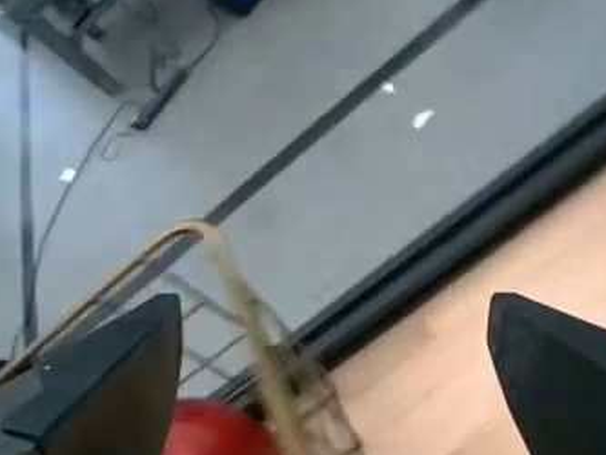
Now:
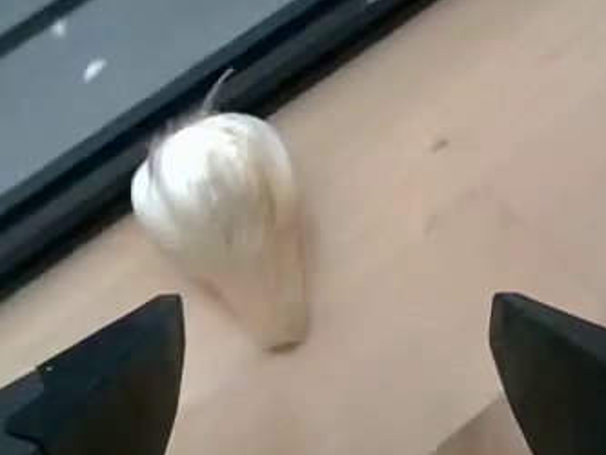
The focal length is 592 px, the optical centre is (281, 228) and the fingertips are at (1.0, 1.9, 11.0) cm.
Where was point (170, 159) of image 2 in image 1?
out of view
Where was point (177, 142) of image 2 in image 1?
out of view
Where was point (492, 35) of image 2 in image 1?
out of view
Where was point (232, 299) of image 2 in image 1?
out of view
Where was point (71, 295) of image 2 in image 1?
[555, 236]
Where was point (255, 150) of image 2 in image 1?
out of view
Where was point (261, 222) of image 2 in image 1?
out of view
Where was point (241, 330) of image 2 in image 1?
out of view
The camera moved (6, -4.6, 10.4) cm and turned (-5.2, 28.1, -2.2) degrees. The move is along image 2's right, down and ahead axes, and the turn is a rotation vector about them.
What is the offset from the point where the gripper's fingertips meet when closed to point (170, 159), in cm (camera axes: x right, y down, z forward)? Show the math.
Same point in image 1: out of view, so can't triangulate
Depth by eye ~ 14.4 cm
Right of the camera = (x - centre x) * depth / focal length = (170 - 281) * 14.4 / 592 = -2.7 cm
Down from the camera = (y - centre y) * depth / focal length = (159 - 228) * 14.4 / 592 = -1.7 cm
Offset = (right, down, depth) - fingertips = (-2.7, -1.7, 14.4) - (1.0, 1.9, 11.0) = (-3.7, -3.6, 3.4) cm
Would closing now pinch that exact spot? no
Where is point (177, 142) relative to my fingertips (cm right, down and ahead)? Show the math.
Same point in image 1: out of view, so can't triangulate
Depth by eye ~ 14.5 cm
Right of the camera = (x - centre x) * depth / focal length = (177 - 281) * 14.5 / 592 = -2.5 cm
Down from the camera = (y - centre y) * depth / focal length = (142 - 228) * 14.5 / 592 = -2.1 cm
Offset = (right, down, depth) - fingertips = (-2.5, -2.1, 14.5) - (1.0, 1.9, 11.0) = (-3.5, -4.0, 3.5) cm
Would closing now pinch that exact spot? no
